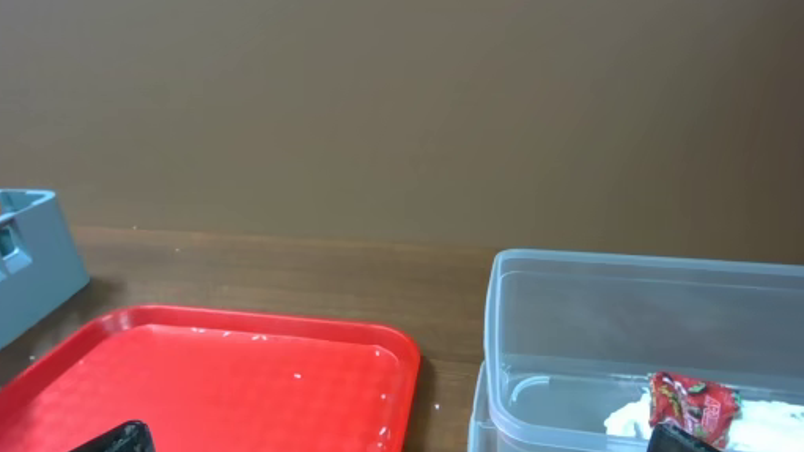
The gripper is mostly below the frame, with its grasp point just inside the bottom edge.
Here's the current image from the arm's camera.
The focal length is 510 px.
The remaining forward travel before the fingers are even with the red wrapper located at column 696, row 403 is 0.195 meters.
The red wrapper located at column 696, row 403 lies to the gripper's right.
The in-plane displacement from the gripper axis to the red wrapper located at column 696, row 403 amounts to 0.195 meters right and 0.155 meters down.
